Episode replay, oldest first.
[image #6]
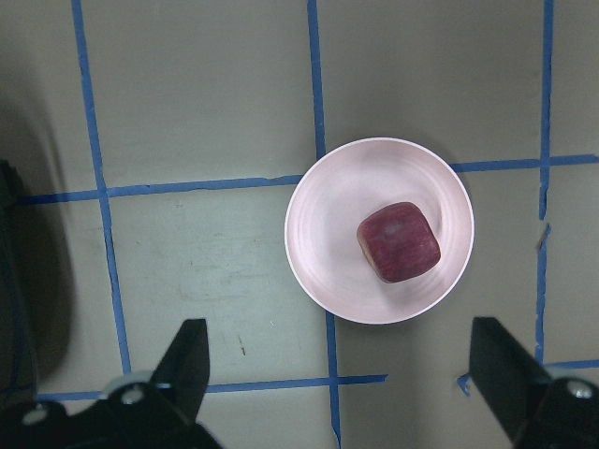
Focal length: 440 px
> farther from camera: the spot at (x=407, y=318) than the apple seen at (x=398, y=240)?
yes
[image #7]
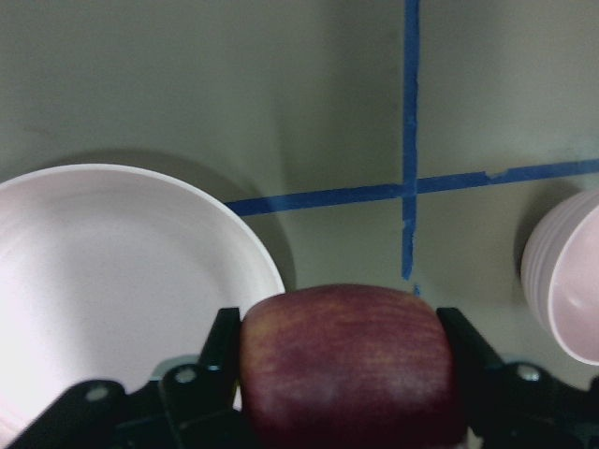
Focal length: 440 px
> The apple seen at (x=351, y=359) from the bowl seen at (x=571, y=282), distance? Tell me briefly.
Approximately 26.8 centimeters.
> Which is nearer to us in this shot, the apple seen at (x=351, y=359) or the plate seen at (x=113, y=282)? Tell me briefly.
Looks like the apple.
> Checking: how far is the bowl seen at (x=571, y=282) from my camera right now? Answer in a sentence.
It's about 32.2 centimeters away.
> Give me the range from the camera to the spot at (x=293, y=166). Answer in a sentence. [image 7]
I'd estimate 25.8 centimeters.
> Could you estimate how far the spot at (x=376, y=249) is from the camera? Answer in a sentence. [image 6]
The spot at (x=376, y=249) sits about 40.7 centimeters away.
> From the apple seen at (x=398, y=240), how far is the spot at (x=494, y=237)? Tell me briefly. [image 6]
Estimated: 14.7 centimeters.
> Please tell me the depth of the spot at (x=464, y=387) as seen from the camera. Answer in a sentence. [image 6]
That's 50.9 centimeters.
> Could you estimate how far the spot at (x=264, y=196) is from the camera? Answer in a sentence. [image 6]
The depth is 47.3 centimeters.
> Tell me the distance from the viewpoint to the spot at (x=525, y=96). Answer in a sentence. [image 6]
It's 45.7 centimeters away.
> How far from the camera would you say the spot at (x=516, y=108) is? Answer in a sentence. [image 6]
I'd estimate 45.9 centimeters.
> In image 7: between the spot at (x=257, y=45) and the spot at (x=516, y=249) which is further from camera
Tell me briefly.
The spot at (x=516, y=249), I'd say.
